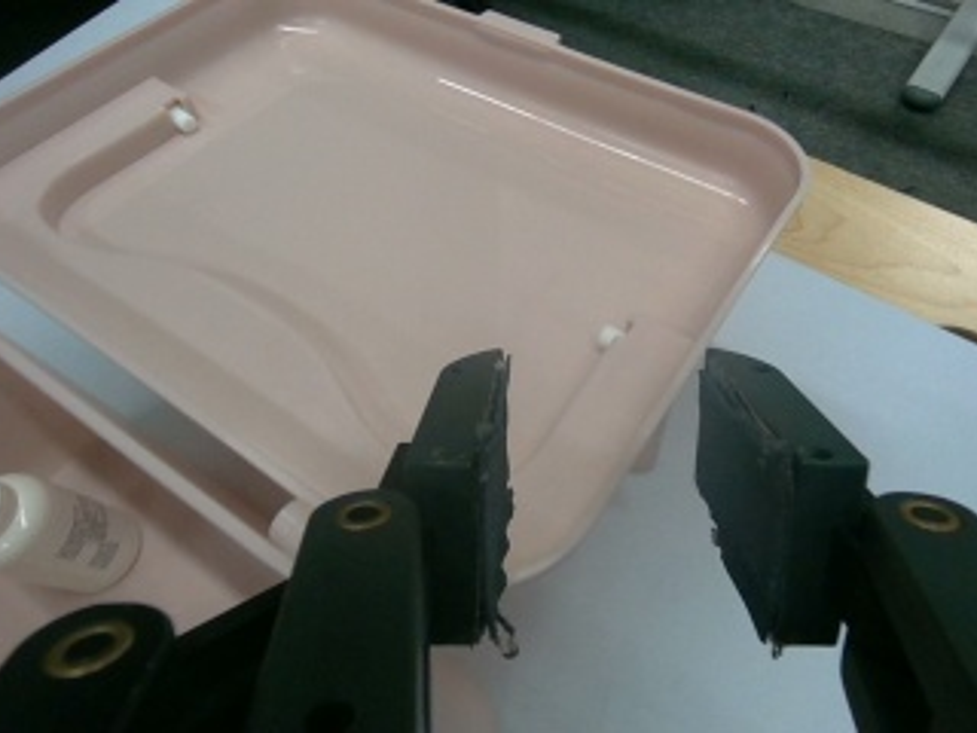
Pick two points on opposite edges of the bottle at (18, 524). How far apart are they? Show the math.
Physical span ≈ 3.0 cm
Edge pixels: (7, 572), (30, 474)
Apparent span = √((30 − 7)² + (572 − 474)²) = 101 px
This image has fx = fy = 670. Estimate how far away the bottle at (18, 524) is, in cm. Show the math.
Depth = focal length × physical span ÷ apparent span = 670 × 3.0 ÷ 101 = 19.9 cm
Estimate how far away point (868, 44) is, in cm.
127.8
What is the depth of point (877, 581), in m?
0.07
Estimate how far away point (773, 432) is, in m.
0.08
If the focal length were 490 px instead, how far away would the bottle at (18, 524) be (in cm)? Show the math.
Depth = focal length × physical span ÷ apparent span = 490 × 3.0 ÷ 101 = 14.6 cm
